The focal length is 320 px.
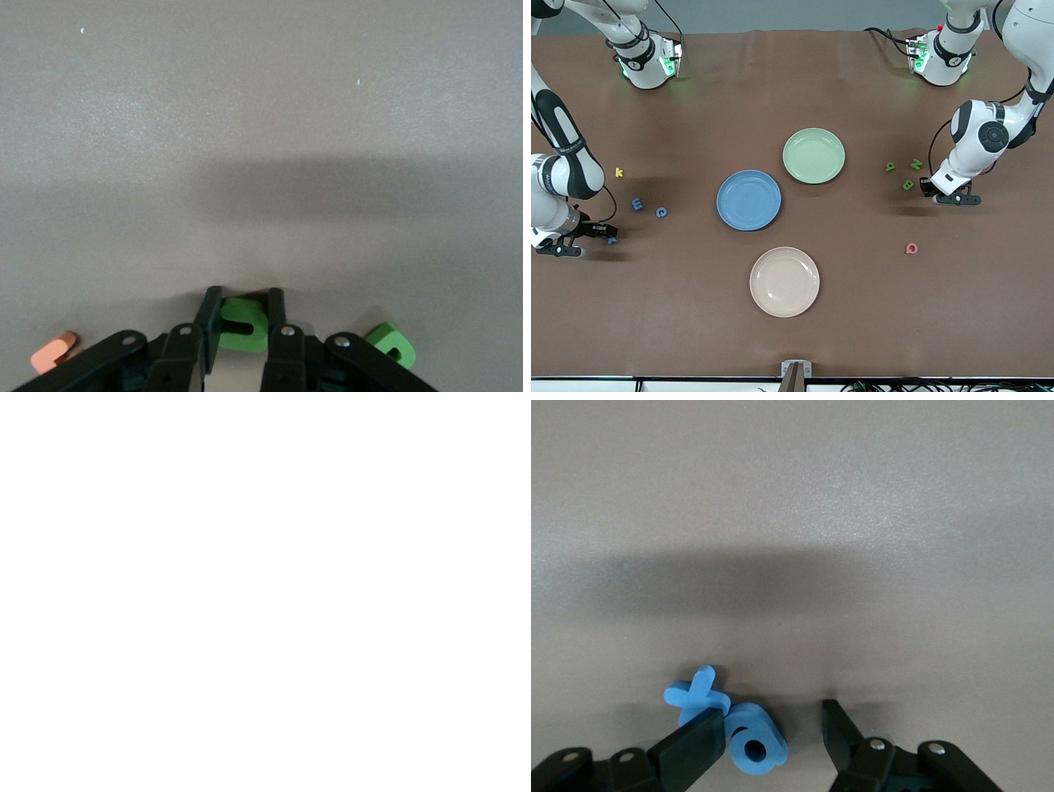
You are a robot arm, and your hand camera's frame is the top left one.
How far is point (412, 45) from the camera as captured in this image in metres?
0.146

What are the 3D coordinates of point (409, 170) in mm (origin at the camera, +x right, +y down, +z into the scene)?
(71, -14, 153)

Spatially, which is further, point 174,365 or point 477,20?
point 477,20

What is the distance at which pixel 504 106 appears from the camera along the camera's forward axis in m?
0.151

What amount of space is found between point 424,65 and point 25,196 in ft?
0.649

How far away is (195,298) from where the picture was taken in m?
0.159

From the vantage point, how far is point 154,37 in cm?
14.1

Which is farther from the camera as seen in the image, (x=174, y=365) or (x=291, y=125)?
(x=291, y=125)

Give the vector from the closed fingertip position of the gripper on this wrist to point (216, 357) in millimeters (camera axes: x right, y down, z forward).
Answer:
(-15, 20, -1)

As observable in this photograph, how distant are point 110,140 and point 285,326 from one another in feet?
0.373

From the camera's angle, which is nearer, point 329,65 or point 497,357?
point 329,65

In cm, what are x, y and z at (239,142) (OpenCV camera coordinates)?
(-1.2, -2.7, 14.9)

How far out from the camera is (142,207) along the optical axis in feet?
0.497

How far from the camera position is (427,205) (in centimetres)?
15.6

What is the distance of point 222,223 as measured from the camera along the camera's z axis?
154 millimetres

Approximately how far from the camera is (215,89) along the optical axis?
0.477 feet

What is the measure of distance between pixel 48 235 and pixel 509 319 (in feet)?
0.782

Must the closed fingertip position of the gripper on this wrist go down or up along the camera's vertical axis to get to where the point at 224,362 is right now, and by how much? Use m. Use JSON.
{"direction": "down", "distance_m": 0.023}

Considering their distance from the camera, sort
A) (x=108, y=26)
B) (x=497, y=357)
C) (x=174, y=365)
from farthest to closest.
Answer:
(x=497, y=357) → (x=108, y=26) → (x=174, y=365)

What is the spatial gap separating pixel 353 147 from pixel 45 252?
0.515ft

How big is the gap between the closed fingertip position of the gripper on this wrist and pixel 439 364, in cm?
10.7

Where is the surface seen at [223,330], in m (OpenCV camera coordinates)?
(-0.019, 0.064, 0.154)

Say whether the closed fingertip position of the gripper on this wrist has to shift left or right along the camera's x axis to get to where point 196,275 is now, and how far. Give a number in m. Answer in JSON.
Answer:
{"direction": "left", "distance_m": 0.023}

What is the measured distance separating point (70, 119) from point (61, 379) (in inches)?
4.28

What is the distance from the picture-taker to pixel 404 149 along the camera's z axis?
0.152m

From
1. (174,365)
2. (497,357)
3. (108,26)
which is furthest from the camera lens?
(497,357)

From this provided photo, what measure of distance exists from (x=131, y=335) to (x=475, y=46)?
192 mm
